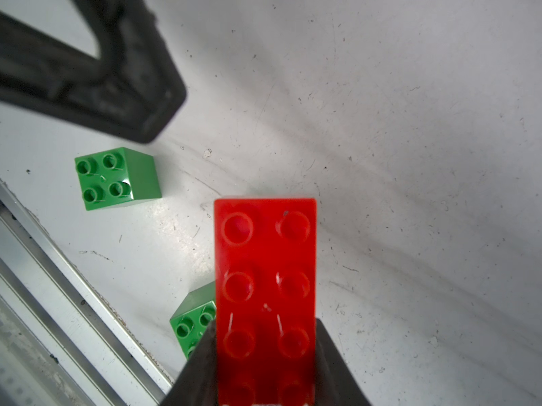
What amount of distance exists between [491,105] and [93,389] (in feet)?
1.256

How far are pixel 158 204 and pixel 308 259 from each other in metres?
0.146

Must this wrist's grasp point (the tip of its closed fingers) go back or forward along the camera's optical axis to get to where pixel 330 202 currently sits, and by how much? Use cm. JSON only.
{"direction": "forward", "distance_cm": 8.7}

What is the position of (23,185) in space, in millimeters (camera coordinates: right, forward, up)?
(-193, 172, 13)

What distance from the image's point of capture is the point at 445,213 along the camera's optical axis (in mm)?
186

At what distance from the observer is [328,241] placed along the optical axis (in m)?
0.183

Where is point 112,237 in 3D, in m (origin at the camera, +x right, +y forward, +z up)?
(-0.125, 0.176, -0.025)

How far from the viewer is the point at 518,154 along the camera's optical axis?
187mm

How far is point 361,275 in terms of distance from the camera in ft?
0.608

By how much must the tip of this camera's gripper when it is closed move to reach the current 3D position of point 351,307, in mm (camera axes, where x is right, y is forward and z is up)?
(66, 91, -28)

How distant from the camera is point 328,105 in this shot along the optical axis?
17.9cm

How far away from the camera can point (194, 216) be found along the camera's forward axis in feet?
0.583

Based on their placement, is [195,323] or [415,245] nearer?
[195,323]

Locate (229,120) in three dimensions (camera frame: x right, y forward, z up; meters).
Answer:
(-0.032, 0.176, 0.060)

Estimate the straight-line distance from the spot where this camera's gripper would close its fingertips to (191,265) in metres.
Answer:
0.104

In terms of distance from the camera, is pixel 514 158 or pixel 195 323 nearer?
pixel 195 323

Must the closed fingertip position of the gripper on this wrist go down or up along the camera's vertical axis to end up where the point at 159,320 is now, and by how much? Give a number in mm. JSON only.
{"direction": "down", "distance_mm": 37}

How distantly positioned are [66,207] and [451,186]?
0.304 meters

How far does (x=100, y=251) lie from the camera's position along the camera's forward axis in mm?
176

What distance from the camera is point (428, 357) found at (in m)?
0.190

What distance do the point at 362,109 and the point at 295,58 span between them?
6.4cm

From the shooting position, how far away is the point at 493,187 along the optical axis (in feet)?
0.613

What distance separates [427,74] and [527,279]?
0.176 m

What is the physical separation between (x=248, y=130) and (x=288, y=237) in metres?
0.125
